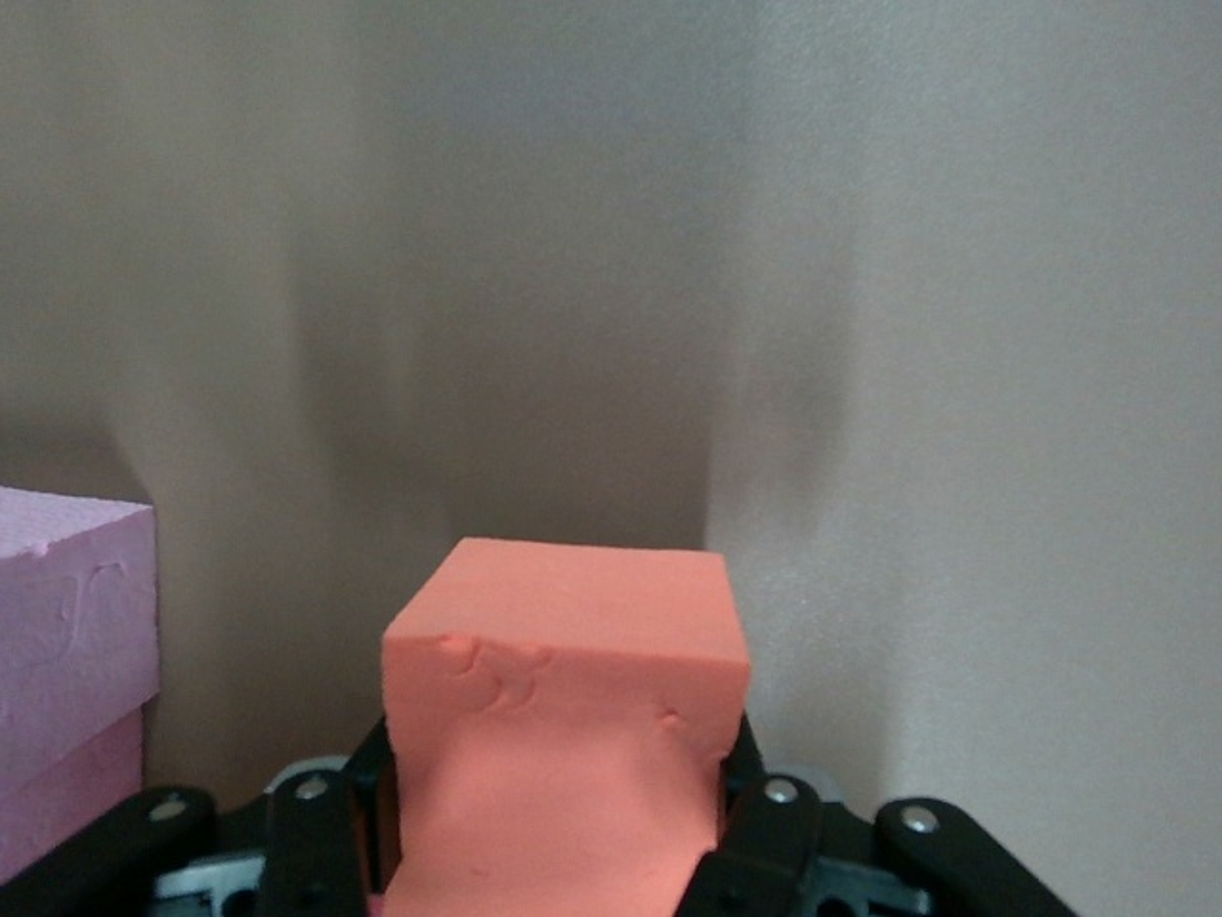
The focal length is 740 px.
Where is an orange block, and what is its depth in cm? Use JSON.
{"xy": [566, 682], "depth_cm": 12.2}
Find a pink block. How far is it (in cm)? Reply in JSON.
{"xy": [79, 558], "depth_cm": 19.8}
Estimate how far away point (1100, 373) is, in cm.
18.0
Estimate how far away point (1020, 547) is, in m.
0.190
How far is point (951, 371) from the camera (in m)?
0.185
